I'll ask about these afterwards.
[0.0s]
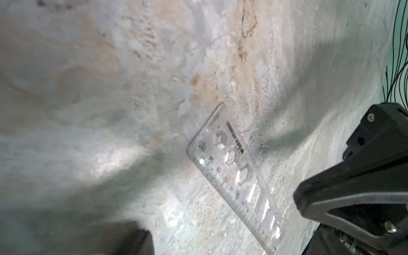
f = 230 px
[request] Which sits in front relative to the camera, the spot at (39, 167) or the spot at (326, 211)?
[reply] Going with the spot at (39, 167).
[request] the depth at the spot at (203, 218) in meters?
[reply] 0.131 metres, roughly.
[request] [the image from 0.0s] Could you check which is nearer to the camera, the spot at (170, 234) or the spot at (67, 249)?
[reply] Going with the spot at (67, 249).
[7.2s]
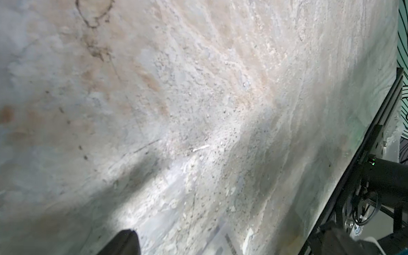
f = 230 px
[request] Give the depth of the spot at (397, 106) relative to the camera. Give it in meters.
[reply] I'd say 0.483 metres.
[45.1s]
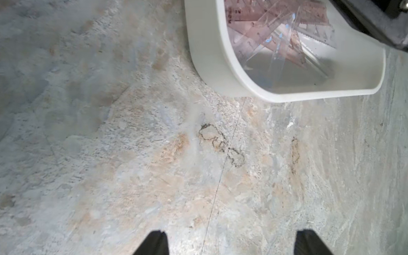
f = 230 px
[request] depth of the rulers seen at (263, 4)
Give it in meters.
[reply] The rulers seen at (263, 4) sits about 0.226 metres away.
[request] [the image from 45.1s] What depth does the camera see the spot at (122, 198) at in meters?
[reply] That's 0.171 metres.
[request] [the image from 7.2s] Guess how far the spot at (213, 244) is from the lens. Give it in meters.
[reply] 0.156 metres from the camera.
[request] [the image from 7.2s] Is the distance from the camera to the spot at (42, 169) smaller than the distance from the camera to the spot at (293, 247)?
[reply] yes
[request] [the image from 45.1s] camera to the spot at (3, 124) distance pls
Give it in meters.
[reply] About 0.140 metres.
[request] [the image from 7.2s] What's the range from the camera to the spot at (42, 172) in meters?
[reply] Roughly 0.092 metres.
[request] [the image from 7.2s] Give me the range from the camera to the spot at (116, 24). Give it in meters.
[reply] Around 0.097 metres.
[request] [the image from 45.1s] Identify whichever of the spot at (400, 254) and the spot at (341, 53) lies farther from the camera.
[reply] It's the spot at (400, 254).
